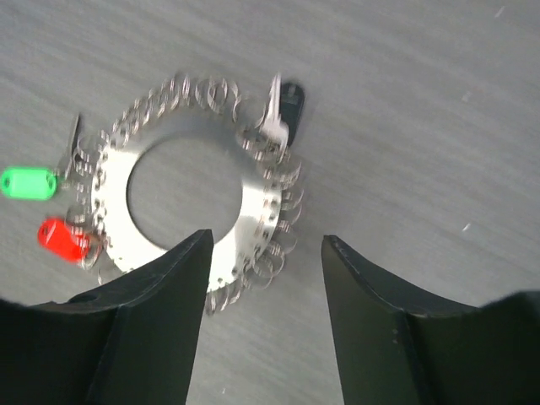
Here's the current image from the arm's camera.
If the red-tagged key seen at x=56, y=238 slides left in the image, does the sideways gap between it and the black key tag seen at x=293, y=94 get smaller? No.
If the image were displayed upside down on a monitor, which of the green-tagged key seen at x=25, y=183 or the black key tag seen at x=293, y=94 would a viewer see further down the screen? The black key tag.
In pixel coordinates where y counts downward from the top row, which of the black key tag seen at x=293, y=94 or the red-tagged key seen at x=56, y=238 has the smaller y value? The black key tag.
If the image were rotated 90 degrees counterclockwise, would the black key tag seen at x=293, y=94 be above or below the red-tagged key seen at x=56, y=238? Above.
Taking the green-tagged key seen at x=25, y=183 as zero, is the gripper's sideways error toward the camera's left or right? Right.
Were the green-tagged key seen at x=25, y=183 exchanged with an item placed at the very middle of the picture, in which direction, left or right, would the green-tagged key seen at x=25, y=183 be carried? Right.
